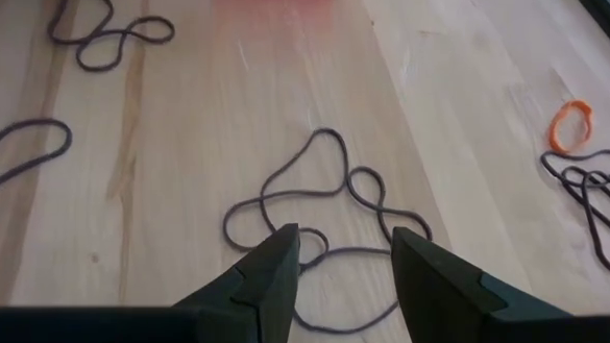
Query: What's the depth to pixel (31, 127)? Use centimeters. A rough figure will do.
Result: approximately 20 cm
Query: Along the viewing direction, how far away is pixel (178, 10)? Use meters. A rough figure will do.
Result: approximately 0.27 m
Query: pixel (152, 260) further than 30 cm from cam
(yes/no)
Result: no
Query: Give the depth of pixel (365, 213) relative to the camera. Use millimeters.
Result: approximately 211 mm
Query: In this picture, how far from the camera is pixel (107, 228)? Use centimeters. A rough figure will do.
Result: approximately 18 cm
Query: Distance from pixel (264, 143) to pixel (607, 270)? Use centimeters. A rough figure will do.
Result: approximately 25 cm
